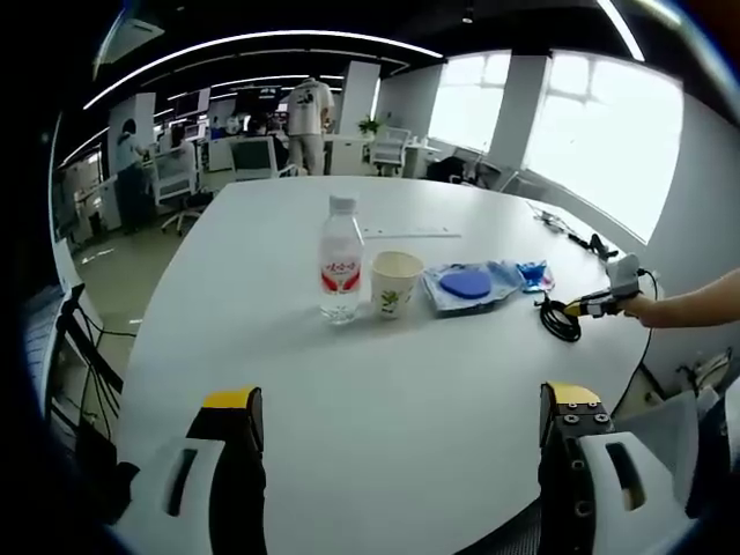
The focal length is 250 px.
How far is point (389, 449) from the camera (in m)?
0.207
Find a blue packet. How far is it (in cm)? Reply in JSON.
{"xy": [533, 275], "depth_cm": 51.3}
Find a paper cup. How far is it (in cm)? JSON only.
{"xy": [396, 283], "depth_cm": 32.1}
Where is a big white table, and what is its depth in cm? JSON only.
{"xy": [348, 382], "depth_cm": 26.4}
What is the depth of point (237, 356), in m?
0.254
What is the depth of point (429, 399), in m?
0.262
